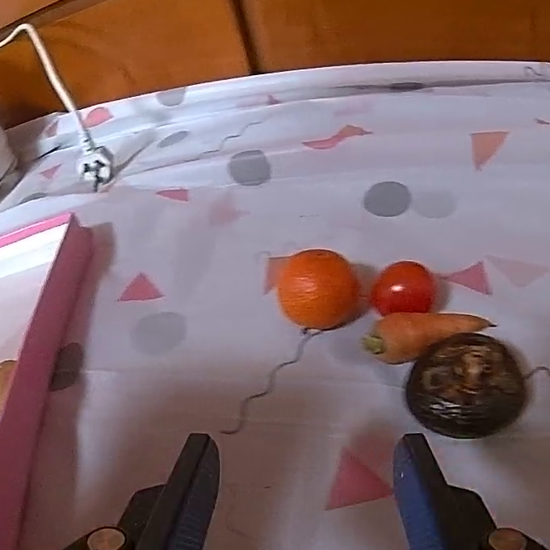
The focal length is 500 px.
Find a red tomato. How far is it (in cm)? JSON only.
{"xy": [403, 290], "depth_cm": 21.8}
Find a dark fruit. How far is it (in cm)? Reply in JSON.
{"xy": [466, 388], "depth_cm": 17.4}
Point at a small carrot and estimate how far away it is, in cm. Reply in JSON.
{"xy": [398, 337], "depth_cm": 20.5}
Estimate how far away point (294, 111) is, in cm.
40.0
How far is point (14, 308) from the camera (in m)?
0.285
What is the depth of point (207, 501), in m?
0.102
